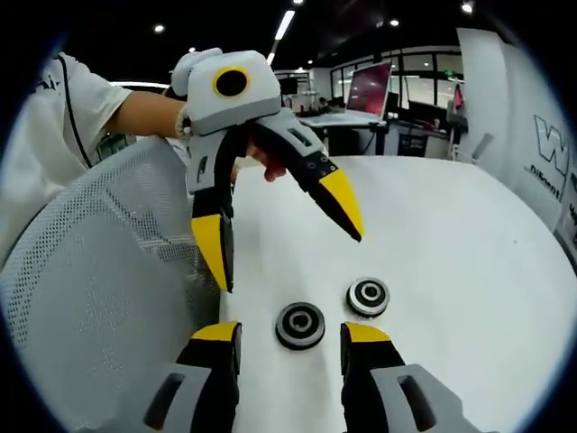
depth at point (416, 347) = 12 cm.
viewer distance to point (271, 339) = 15 cm.
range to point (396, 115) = 172 cm.
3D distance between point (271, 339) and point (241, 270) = 9 cm.
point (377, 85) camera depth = 45 cm.
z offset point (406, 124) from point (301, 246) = 120 cm.
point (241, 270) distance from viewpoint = 22 cm.
